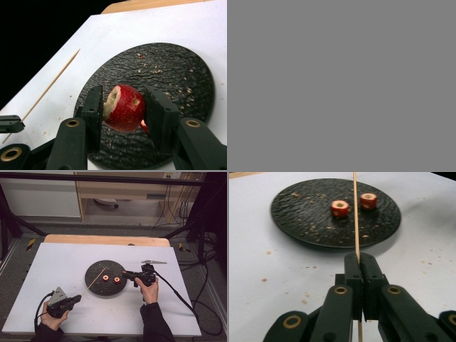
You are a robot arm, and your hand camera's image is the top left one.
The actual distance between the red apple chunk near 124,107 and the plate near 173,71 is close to 15.9 cm.
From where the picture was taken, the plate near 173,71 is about 21.9 cm away.
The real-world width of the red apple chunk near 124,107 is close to 2.5 cm.
